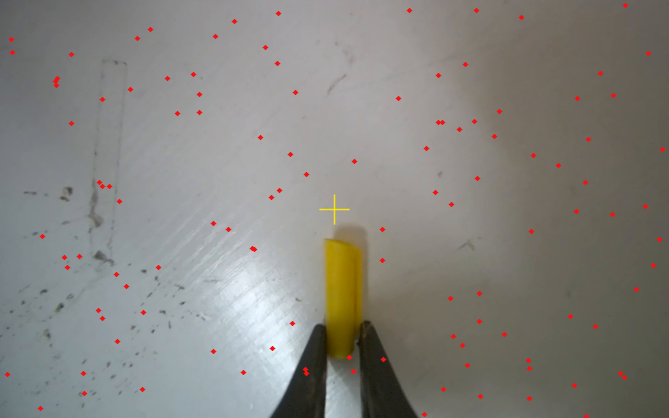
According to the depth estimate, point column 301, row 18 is 96 mm from the camera.
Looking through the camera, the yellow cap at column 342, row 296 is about 91 mm away.
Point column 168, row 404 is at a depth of 104 mm.
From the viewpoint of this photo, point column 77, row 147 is 105 mm away.
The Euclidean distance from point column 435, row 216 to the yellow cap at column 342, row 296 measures 47 mm.
